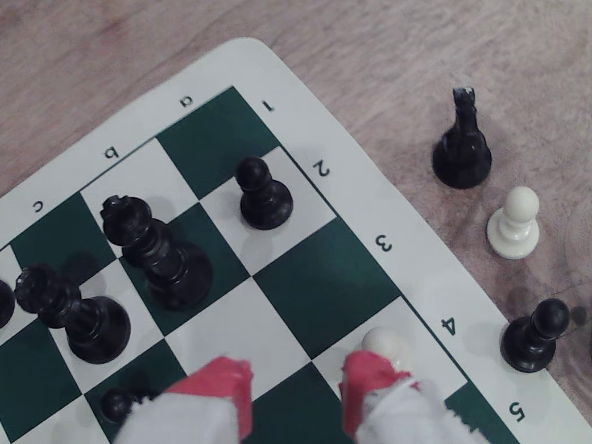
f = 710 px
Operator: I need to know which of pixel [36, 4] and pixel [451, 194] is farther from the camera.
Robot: pixel [36, 4]
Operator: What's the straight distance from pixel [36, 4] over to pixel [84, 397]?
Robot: 204 mm
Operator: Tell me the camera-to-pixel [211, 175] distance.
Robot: 259 mm
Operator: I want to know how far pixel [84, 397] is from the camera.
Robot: 232 mm
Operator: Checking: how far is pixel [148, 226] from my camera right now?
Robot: 198 mm
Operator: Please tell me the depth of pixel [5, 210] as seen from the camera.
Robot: 270 mm
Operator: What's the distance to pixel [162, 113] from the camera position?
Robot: 275 mm
